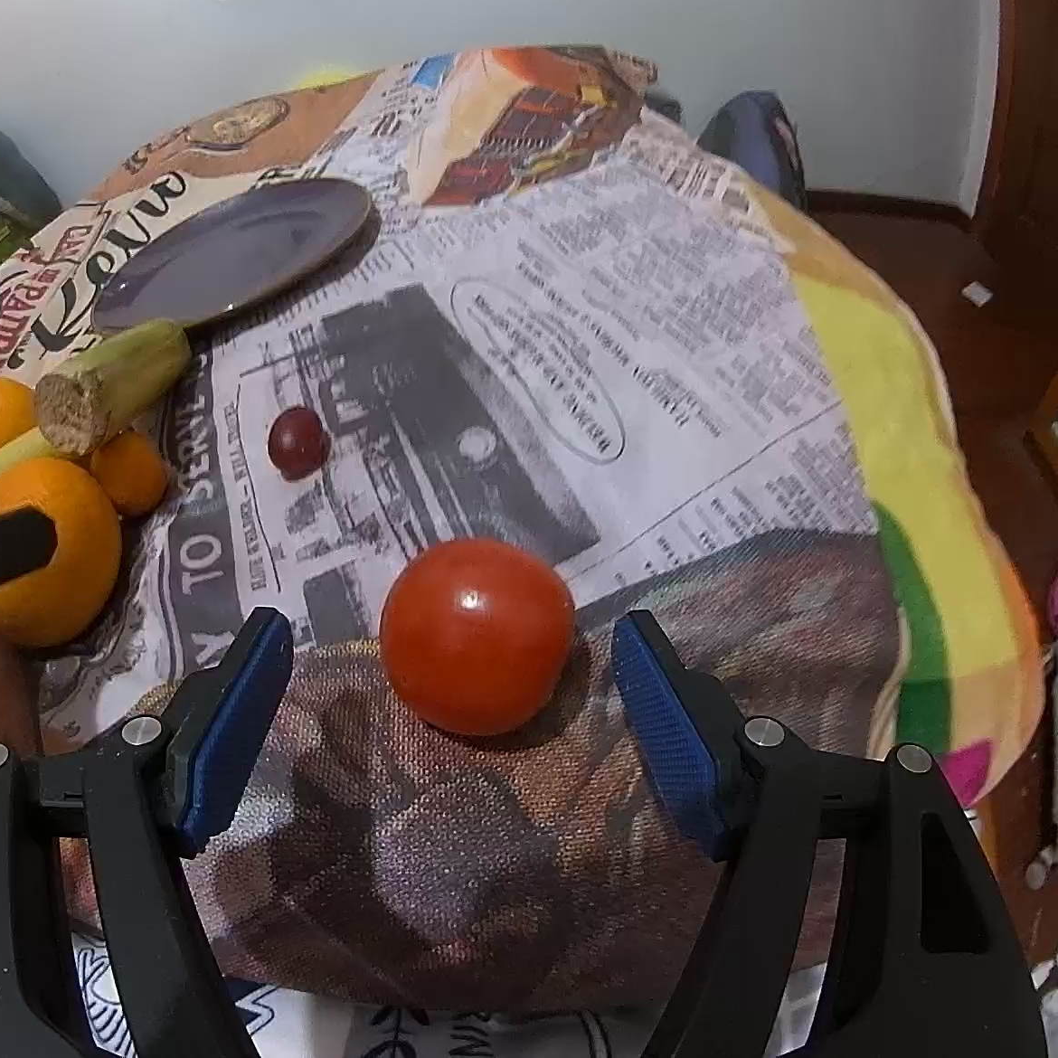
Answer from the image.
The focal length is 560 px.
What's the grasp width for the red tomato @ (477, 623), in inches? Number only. 1.7
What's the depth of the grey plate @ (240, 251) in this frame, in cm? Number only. 33.1
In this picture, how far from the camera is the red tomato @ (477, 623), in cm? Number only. 11.4
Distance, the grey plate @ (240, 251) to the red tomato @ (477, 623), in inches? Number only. 12.4
